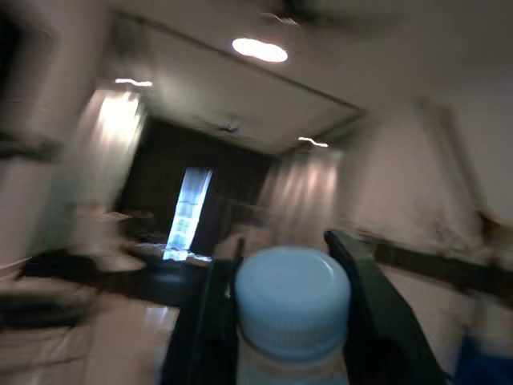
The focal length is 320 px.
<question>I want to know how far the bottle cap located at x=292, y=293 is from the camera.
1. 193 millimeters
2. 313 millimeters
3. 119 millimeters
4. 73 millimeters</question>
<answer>4</answer>
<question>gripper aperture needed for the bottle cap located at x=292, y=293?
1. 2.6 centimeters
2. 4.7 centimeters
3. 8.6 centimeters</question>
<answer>1</answer>
